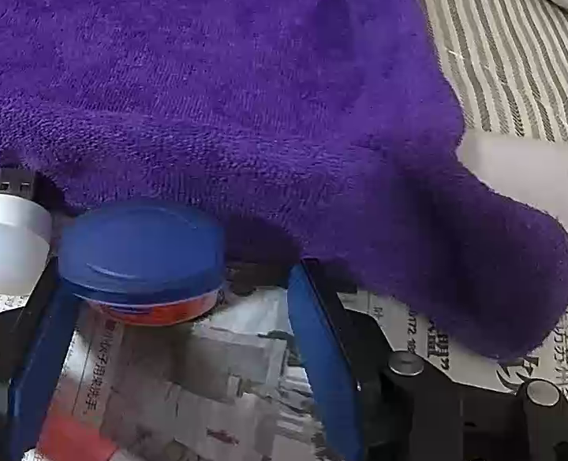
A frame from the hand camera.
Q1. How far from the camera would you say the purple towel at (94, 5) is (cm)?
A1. About 16.4 centimetres

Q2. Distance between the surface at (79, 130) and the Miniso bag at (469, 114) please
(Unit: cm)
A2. Miniso bag not found

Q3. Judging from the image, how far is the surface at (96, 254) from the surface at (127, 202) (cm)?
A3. About 1.7 centimetres

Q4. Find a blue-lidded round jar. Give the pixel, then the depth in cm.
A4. (143, 258), 9.4 centimetres

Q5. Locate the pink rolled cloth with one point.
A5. Pink rolled cloth not visible

